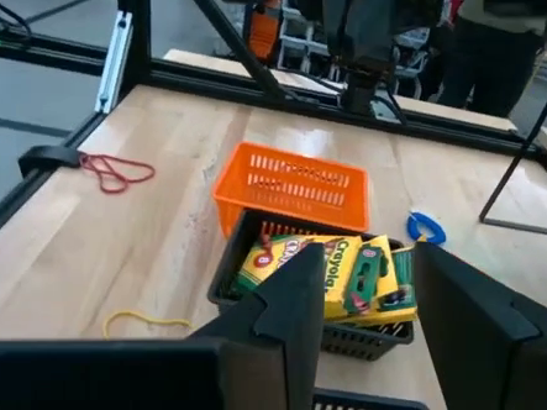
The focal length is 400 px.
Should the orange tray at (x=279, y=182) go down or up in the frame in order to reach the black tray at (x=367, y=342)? Down.
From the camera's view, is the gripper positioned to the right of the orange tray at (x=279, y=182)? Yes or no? Yes.
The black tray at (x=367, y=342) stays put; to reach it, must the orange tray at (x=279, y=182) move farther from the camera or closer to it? Closer.
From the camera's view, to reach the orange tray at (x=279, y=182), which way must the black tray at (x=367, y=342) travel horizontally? Left.
